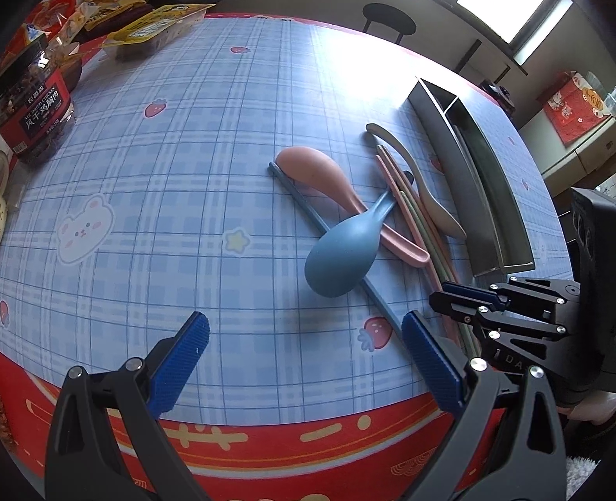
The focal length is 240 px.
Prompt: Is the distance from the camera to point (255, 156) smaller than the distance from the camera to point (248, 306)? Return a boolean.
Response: False

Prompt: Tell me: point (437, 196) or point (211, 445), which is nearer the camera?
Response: Point (211, 445)

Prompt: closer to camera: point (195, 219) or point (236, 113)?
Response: Point (195, 219)

